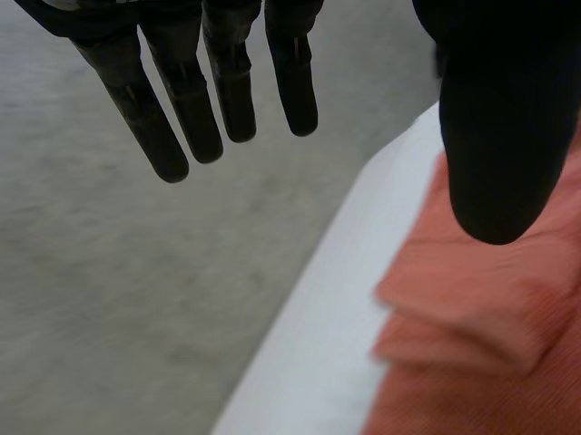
Operator: Give me the depth of the surface at 146,267.
Robot: 0.587 m
Operator: farther from camera: the surface at 408,378 or the surface at 322,163?
Robot: The surface at 322,163
Operator: Under 0.4 m from the camera, the surface at 346,177? (Y/N)
Robot: N
